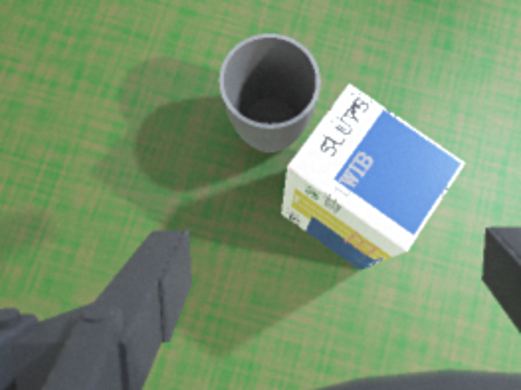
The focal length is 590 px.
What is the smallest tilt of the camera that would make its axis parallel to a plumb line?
11°
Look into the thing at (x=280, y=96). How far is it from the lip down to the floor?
2.7 in
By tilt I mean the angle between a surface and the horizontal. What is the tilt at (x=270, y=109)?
2°
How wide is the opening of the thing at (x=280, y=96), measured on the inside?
1.7 in
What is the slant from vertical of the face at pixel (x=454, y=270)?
90°
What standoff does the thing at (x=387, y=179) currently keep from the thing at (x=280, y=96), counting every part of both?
0.5 in
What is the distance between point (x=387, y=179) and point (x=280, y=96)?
5.5 in
